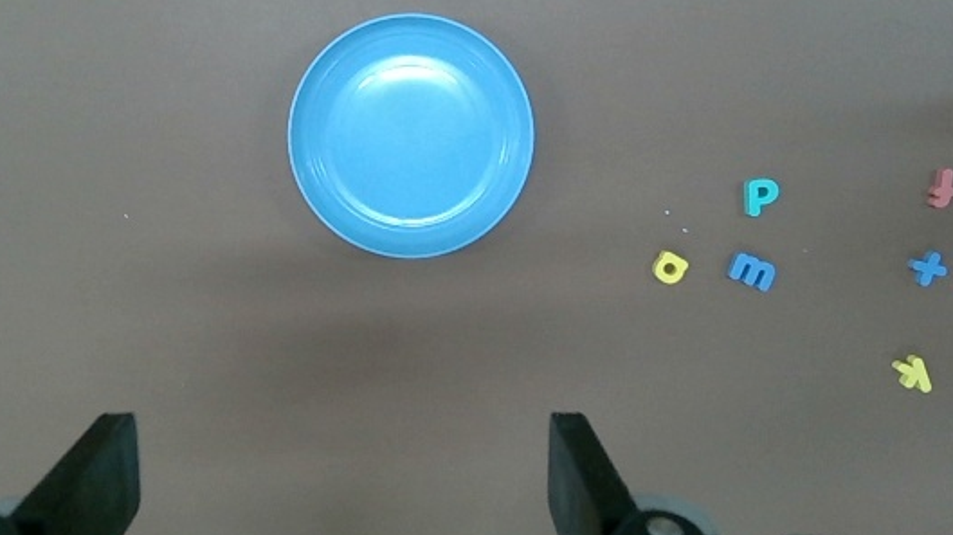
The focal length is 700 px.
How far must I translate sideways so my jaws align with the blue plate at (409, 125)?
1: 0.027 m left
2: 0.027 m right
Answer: 2
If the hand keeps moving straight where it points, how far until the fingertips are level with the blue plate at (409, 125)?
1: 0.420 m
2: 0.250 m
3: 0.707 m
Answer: 1
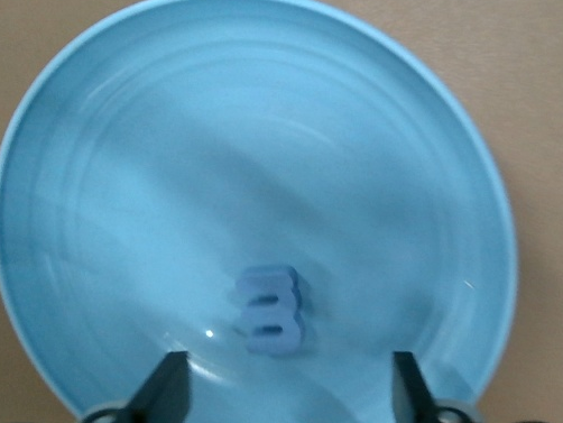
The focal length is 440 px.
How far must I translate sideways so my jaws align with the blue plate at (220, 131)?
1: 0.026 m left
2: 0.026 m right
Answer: 1
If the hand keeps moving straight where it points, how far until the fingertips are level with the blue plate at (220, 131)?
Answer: 0.008 m
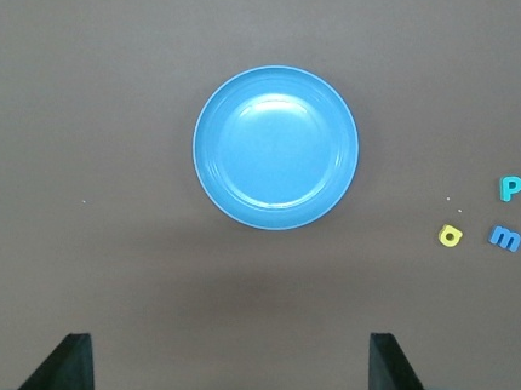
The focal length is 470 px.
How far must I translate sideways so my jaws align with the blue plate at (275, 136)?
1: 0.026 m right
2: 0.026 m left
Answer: 1
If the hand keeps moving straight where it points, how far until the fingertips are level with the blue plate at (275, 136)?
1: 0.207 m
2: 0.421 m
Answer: 2
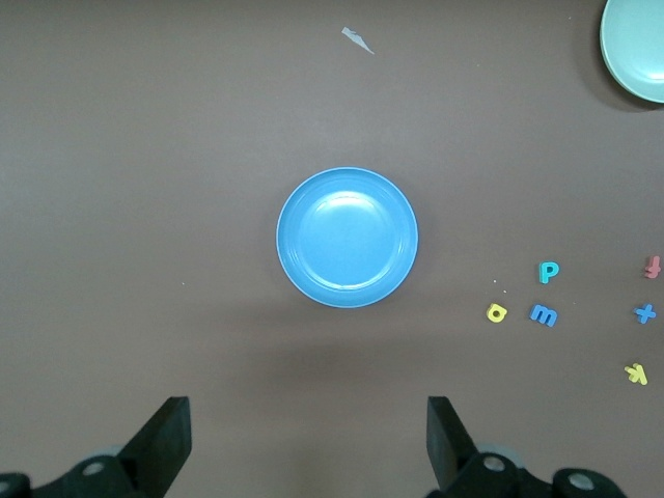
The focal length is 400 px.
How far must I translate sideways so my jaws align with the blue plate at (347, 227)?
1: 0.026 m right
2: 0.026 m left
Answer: 1
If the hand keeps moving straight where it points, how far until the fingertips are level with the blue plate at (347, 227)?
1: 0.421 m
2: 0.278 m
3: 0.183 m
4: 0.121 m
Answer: 1
